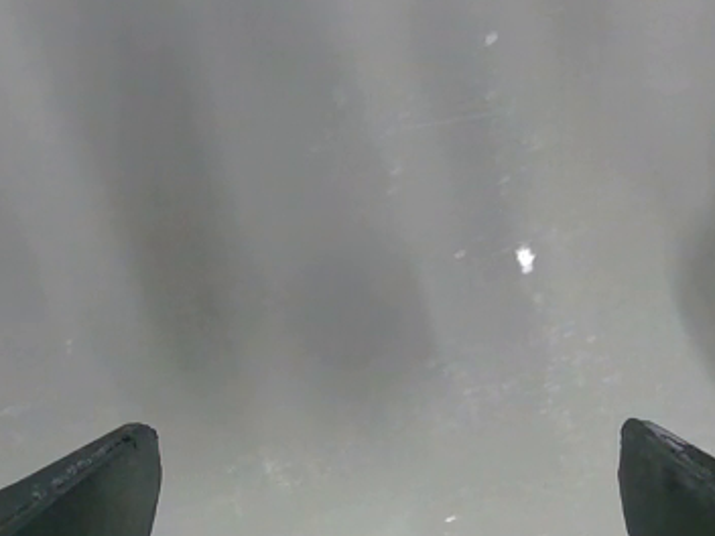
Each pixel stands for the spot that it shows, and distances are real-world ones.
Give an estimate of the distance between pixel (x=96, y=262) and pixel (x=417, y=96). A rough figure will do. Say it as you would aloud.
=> Eight centimetres.
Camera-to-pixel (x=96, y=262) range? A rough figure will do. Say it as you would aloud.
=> Seventeen centimetres.
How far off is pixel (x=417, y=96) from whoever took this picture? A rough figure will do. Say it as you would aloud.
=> Eighteen centimetres.
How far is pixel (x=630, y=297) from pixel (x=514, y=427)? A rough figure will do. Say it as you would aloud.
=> Four centimetres.
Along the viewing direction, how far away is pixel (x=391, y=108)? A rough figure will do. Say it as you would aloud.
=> Eighteen centimetres.
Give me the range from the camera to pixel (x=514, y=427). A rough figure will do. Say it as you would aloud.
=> Twenty centimetres.
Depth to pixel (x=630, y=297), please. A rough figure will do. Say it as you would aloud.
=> Twenty centimetres.
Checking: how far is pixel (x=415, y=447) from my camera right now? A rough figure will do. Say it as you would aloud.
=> Twenty centimetres.
